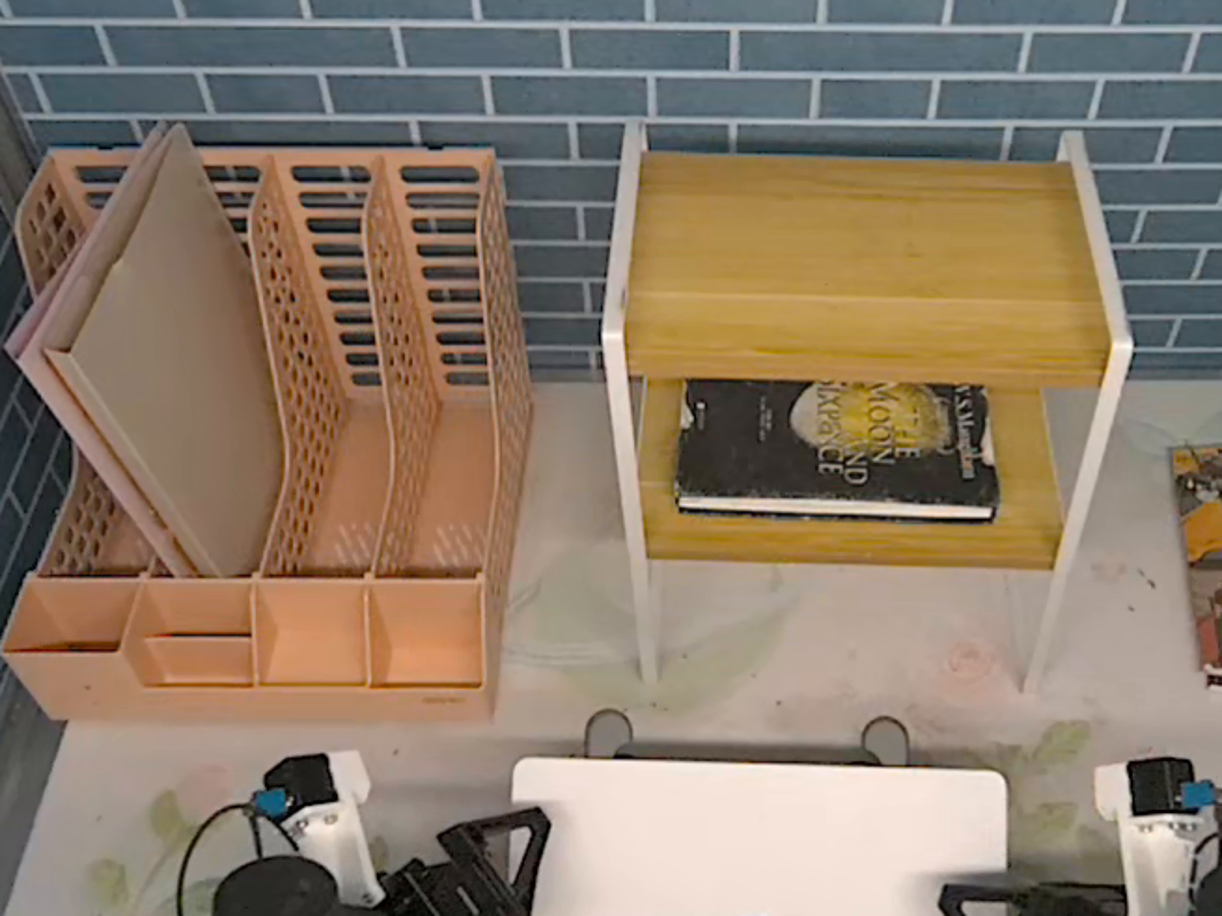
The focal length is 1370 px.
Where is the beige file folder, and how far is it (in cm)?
(168, 349), 99.3 cm
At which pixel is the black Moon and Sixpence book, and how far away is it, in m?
(838, 452), 0.937 m
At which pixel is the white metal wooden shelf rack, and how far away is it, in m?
(724, 267), 0.836 m
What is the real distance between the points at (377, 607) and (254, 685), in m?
0.101
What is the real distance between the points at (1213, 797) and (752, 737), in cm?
36.8
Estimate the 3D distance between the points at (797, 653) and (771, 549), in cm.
16.4
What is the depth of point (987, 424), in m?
0.954
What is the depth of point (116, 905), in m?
0.919
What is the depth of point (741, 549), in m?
0.919
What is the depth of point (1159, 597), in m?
1.089
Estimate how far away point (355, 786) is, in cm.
76.7
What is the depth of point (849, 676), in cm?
103.9
